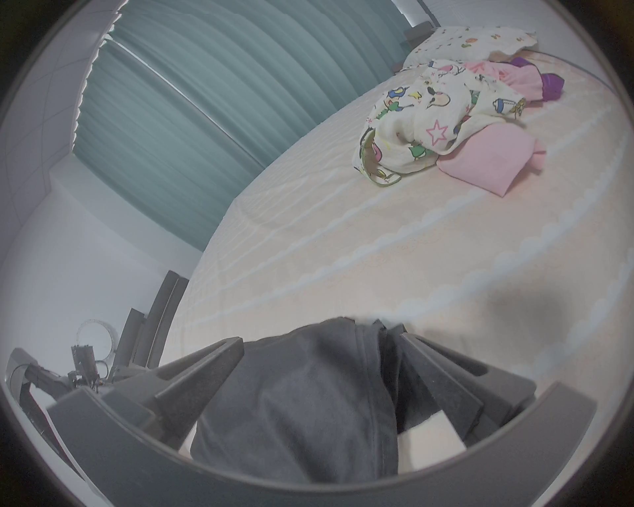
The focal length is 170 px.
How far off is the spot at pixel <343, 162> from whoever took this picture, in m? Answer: Looks like 0.347 m.
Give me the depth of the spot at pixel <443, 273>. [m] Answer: That's 0.122 m.
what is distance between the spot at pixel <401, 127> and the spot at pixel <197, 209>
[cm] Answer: roughly 217.9 cm
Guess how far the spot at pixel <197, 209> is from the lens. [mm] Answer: Maybe 1708 mm.
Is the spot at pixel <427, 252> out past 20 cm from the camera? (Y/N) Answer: N
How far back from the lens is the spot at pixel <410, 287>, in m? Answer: I'd estimate 0.135 m.
